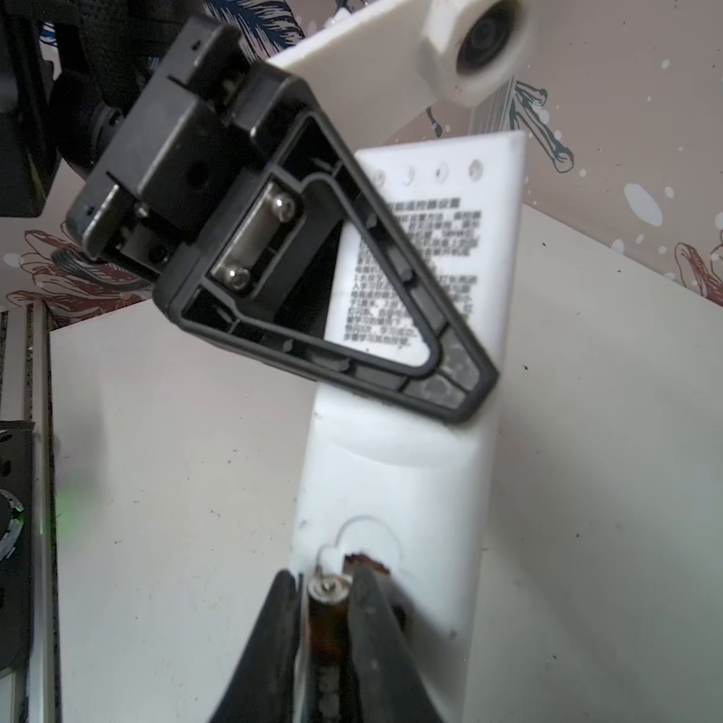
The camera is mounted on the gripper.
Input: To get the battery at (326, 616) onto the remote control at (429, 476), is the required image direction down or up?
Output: up
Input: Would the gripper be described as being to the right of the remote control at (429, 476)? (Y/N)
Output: N
